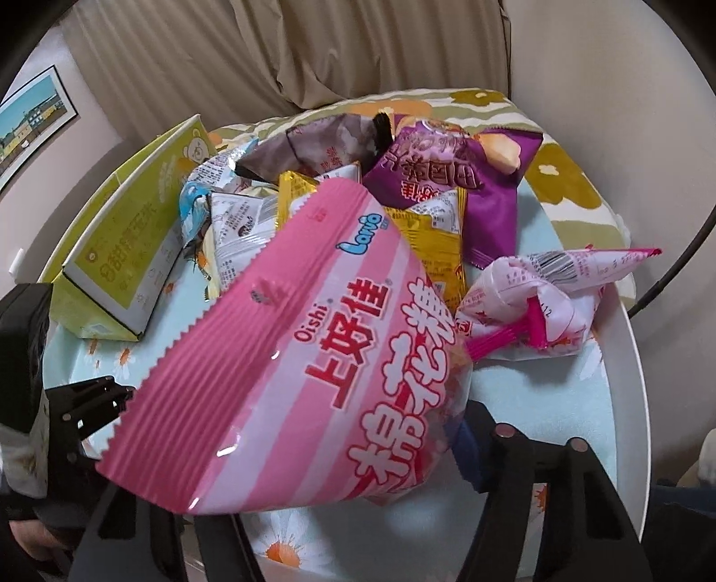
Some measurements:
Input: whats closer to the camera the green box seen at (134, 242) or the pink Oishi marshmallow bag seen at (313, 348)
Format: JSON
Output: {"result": "pink Oishi marshmallow bag"}
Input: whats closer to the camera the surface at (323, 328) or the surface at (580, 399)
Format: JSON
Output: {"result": "surface at (323, 328)"}
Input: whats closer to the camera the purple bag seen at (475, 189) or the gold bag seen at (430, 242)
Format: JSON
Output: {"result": "gold bag"}
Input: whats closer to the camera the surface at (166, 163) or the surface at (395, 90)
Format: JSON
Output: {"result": "surface at (166, 163)"}
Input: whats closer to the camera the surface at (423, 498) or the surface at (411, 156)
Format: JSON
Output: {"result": "surface at (423, 498)"}
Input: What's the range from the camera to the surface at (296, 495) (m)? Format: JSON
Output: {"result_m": 0.050}
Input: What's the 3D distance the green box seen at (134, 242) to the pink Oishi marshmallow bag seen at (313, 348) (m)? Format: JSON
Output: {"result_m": 0.282}
